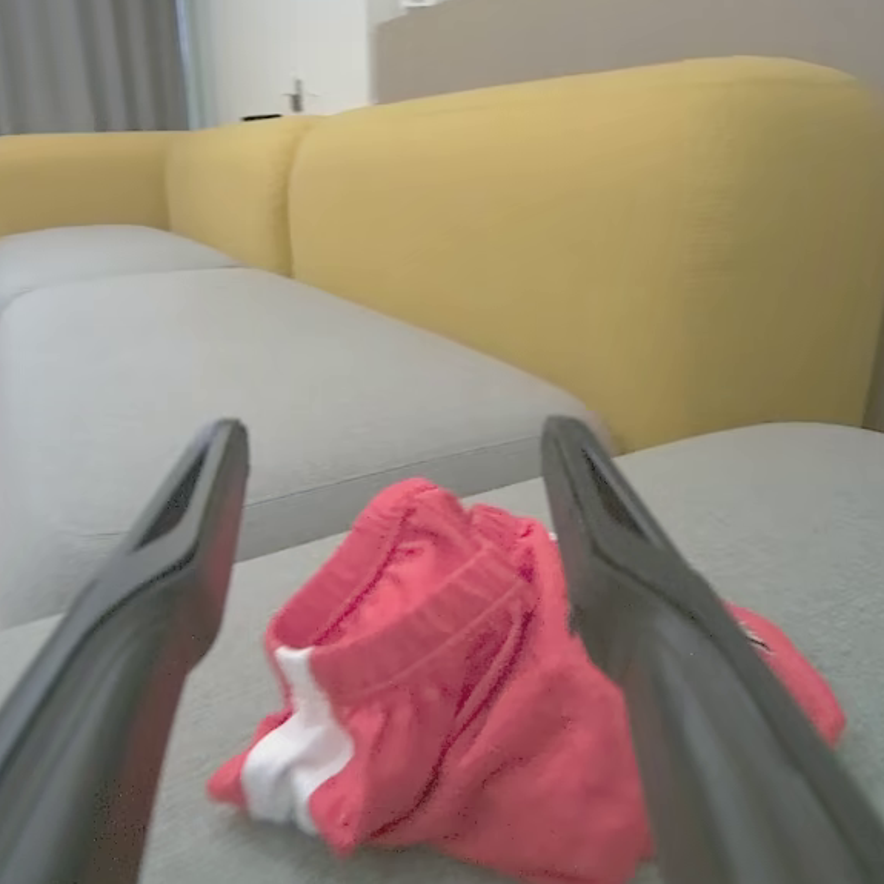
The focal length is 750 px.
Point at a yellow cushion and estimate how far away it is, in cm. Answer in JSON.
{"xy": [624, 223], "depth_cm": 76.6}
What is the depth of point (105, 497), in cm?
57.4
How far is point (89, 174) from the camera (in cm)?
253.7
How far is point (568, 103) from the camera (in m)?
0.865
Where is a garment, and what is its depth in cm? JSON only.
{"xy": [446, 743], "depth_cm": 21.4}
